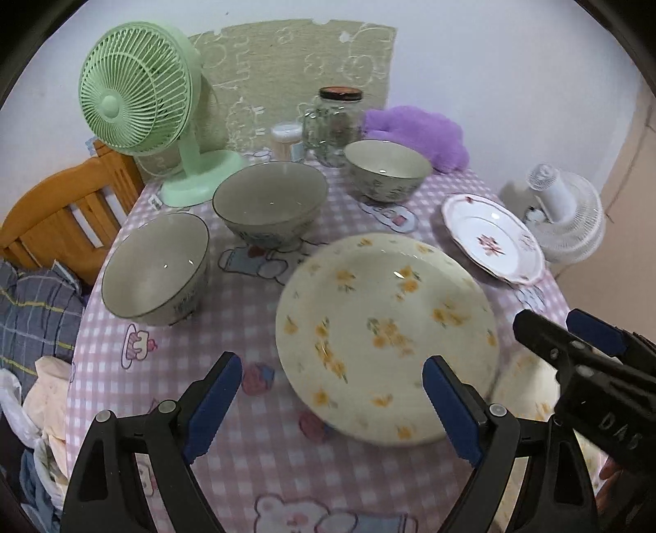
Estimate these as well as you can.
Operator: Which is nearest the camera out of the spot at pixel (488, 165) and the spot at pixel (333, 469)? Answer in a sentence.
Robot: The nearer to the camera, of the spot at pixel (488, 165) and the spot at pixel (333, 469), is the spot at pixel (333, 469).
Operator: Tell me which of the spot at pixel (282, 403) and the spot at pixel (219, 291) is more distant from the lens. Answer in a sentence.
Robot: Checking the spot at pixel (282, 403) against the spot at pixel (219, 291), the farther from the camera turns out to be the spot at pixel (219, 291).
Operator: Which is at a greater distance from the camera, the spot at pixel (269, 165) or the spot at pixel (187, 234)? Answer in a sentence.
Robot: Measured from the camera, the farther of the spot at pixel (269, 165) and the spot at pixel (187, 234) is the spot at pixel (269, 165).
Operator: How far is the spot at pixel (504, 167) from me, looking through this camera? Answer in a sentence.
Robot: The depth of the spot at pixel (504, 167) is 0.539 metres.
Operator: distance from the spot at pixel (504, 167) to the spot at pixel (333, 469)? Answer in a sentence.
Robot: The distance of the spot at pixel (504, 167) from the spot at pixel (333, 469) is about 0.792 metres.
